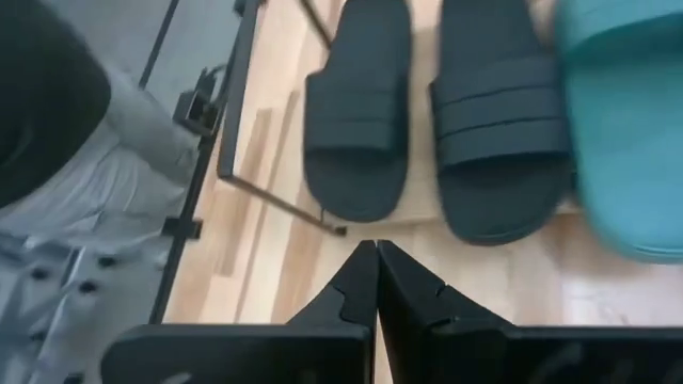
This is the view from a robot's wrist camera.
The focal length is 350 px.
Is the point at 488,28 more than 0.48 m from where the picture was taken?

No.

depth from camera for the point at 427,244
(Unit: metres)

0.323

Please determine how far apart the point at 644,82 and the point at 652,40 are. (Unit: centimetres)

2.7

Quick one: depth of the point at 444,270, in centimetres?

31.1

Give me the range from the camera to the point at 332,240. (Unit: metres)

0.357

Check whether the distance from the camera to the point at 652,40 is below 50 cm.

Yes.

